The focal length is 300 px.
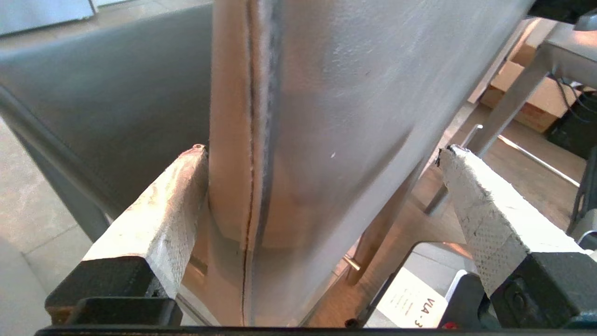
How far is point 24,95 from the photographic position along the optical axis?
0.29 m

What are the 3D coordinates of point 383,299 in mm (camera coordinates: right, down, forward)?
(152, 228, 538)

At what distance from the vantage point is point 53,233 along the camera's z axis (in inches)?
30.71

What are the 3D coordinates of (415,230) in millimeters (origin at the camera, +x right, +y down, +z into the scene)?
(362, 181, 935)

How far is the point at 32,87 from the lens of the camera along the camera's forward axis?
300 millimetres

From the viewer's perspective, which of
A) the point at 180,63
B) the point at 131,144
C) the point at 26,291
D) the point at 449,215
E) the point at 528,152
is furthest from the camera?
the point at 528,152

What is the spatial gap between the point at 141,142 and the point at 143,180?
4.5 centimetres

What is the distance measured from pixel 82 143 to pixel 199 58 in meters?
0.18

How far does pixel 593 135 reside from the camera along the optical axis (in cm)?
118.5

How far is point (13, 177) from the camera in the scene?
882mm

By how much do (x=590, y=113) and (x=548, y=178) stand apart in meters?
0.28

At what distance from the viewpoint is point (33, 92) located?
0.971 ft

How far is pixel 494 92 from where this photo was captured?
4.643ft

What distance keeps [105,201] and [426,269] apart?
56.9cm

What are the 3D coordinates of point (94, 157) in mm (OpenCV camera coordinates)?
(-172, -12, 255)

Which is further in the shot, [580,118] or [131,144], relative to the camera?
[580,118]

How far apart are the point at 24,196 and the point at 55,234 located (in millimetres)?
178

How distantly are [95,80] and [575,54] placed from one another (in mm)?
791

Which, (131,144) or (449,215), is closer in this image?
(131,144)

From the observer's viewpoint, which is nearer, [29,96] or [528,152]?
[29,96]

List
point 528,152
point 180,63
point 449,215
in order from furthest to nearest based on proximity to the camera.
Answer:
point 528,152 → point 449,215 → point 180,63

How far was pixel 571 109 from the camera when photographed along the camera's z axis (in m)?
1.20

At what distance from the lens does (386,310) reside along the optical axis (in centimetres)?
52.4
